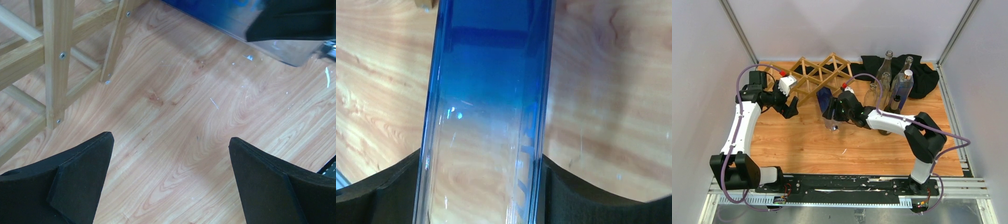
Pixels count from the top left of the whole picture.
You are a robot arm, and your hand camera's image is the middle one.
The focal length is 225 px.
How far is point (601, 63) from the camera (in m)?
0.182
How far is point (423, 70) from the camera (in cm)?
30.7
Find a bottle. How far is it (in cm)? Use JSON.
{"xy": [488, 131], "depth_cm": 11.8}
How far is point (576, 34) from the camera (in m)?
0.191
